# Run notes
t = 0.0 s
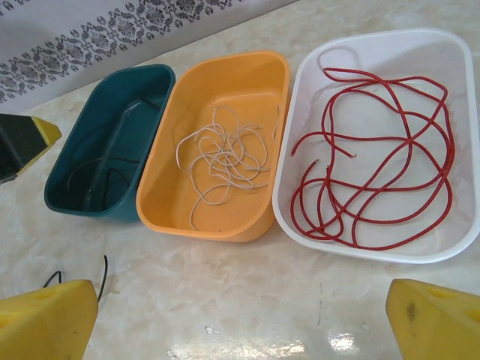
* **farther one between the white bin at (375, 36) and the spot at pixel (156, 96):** spot at pixel (156, 96)
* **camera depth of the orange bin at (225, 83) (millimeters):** 425
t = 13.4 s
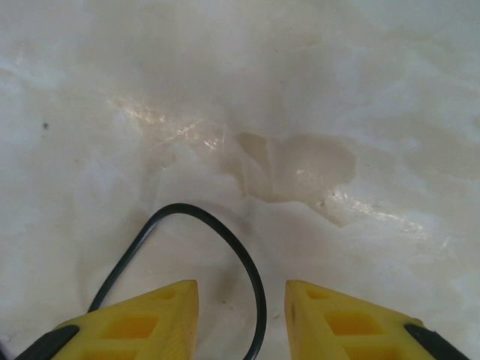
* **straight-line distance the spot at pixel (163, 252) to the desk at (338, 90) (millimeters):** 81
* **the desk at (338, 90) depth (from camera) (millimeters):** 95
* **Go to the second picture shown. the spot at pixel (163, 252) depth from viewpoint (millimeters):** 105
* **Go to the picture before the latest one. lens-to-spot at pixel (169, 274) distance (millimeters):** 356
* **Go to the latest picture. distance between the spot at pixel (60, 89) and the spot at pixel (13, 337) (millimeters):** 97
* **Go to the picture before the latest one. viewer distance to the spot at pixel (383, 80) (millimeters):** 342
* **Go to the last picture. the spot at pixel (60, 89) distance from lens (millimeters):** 99
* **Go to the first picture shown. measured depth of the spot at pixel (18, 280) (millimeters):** 444
